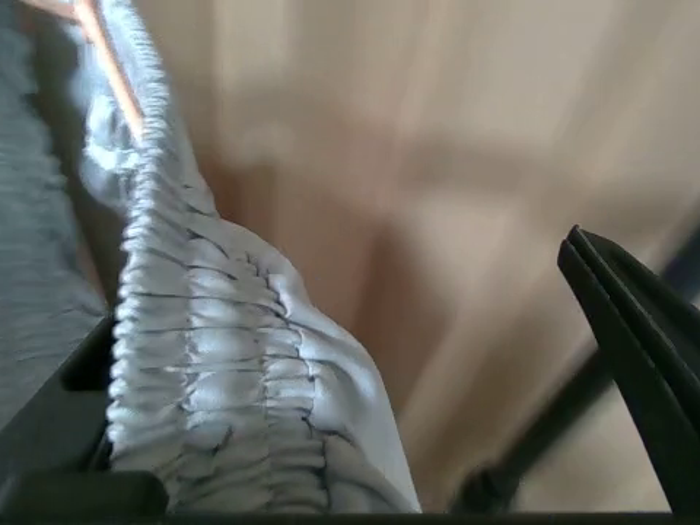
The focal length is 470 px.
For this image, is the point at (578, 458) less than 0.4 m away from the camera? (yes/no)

no

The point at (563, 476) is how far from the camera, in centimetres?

78.5 cm

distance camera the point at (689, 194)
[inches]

15.8 in

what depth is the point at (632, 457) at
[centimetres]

69.1 cm

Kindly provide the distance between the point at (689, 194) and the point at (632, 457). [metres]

0.468 m

